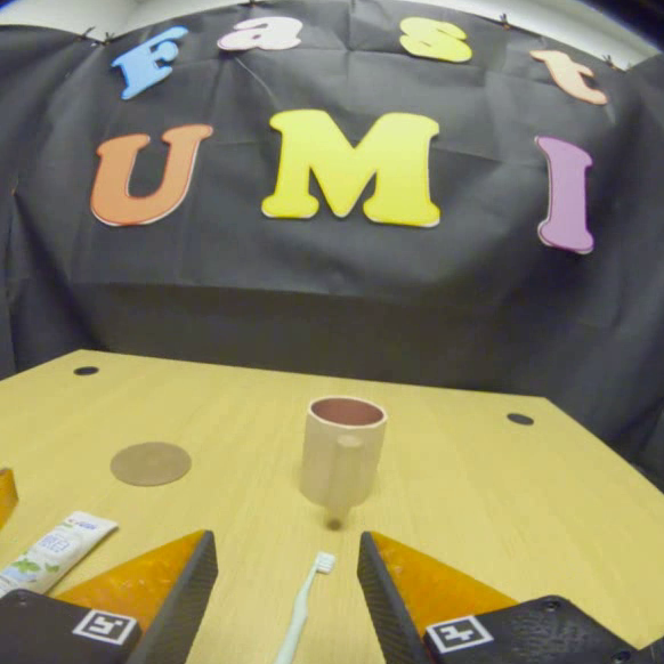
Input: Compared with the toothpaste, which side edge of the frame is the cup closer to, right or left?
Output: Right.
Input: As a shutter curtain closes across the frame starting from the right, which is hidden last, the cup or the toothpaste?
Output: The toothpaste.
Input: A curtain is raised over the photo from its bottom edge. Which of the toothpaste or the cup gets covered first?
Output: The toothpaste.
